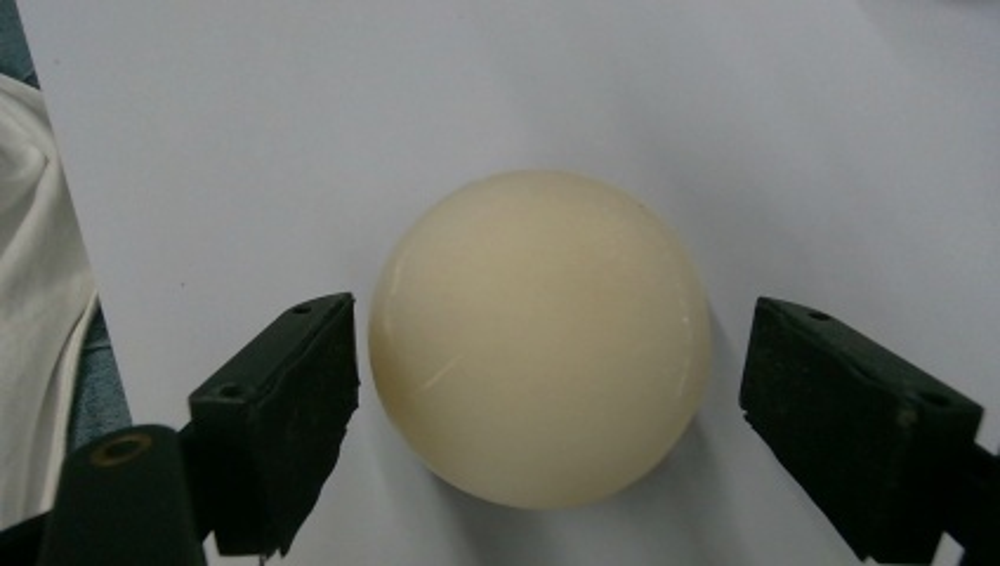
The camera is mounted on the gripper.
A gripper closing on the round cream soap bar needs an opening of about 0.065 m.
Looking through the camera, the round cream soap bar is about 0.093 m away.
